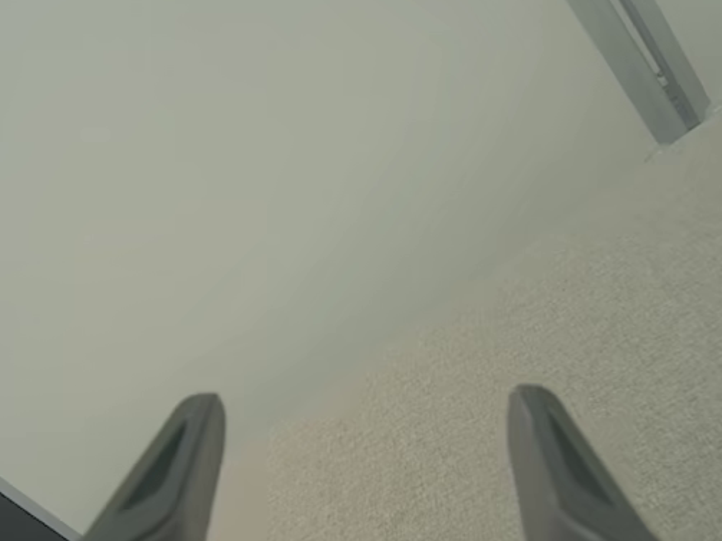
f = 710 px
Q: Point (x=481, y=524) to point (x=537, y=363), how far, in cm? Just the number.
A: 10.0
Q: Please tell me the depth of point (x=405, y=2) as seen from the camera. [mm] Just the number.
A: 734
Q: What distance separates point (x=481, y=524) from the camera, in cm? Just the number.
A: 30.2
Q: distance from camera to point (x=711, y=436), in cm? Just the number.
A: 26.2
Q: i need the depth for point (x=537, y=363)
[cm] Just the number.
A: 36.9
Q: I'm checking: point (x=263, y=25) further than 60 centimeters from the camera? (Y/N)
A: Y
